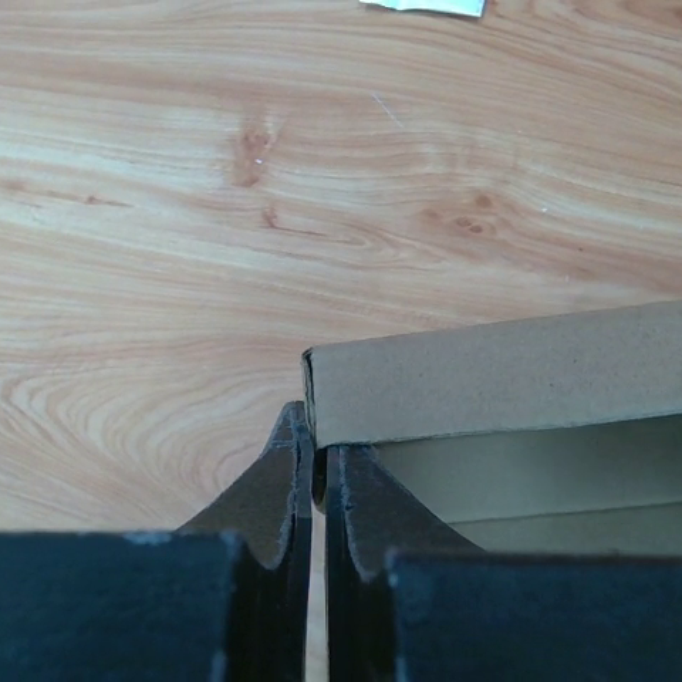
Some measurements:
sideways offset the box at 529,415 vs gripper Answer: Roughly 4.0 centimeters to the right.
